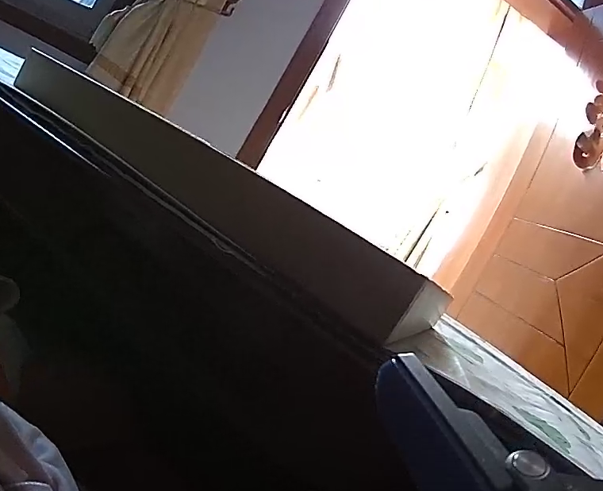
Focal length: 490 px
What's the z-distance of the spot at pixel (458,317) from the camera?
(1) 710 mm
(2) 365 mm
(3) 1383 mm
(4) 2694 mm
3
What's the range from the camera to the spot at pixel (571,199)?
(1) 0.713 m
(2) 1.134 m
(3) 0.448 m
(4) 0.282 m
2
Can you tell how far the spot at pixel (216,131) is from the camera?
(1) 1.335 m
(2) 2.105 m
1
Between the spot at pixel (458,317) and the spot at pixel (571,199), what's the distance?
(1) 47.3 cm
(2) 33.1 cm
1
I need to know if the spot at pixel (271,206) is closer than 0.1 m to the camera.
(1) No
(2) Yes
1
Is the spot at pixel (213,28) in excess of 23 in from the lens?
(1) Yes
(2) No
1
